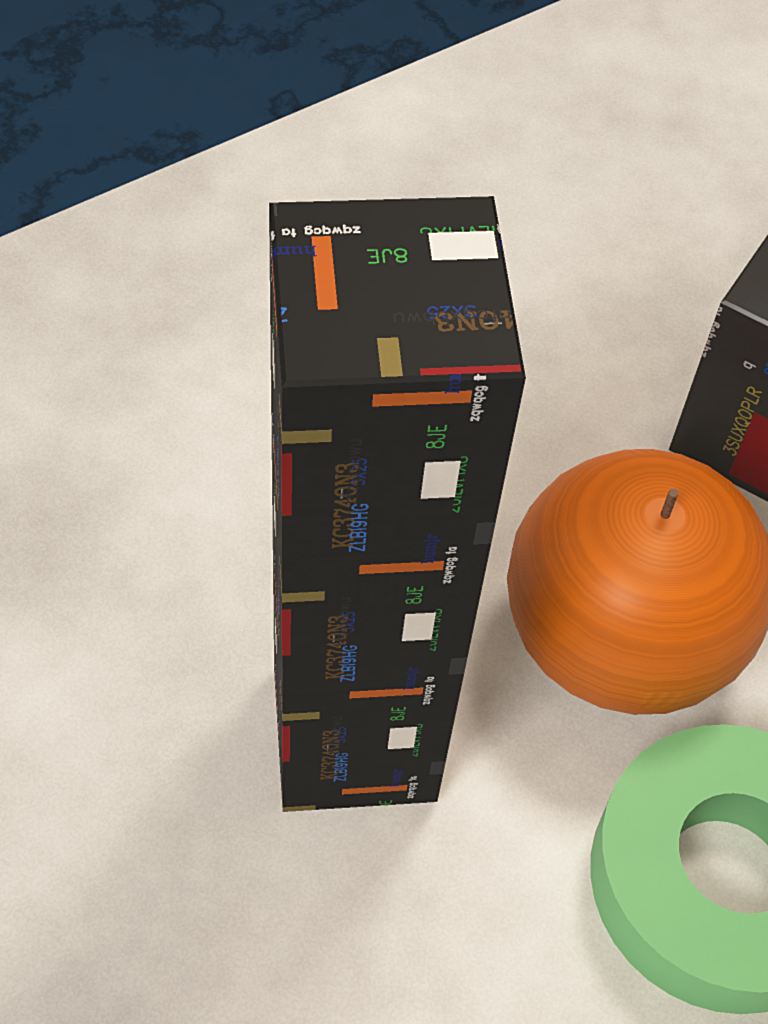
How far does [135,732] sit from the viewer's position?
43.1cm

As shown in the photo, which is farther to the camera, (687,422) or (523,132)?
(523,132)

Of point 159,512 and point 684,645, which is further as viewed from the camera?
point 159,512

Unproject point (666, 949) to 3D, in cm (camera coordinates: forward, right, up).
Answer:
(38.6, 6.9, -10.7)

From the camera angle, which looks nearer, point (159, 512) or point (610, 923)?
point (610, 923)

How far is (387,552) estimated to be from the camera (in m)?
0.313

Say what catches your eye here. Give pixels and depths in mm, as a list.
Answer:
- box [382, 482]: 292 mm

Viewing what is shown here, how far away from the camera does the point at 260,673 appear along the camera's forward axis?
1.453 feet

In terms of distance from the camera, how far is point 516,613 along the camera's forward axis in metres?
0.421

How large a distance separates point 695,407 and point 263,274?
151mm

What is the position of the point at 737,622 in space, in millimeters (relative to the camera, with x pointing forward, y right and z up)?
(399, 89, -28)

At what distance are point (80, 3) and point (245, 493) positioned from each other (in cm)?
147.6

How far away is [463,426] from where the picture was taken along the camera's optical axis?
279 mm

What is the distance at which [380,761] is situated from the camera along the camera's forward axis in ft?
1.305

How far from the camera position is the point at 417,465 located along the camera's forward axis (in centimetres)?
28.8

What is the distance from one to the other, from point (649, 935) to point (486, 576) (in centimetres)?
11.9

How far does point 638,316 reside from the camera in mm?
522

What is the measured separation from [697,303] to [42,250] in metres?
0.219
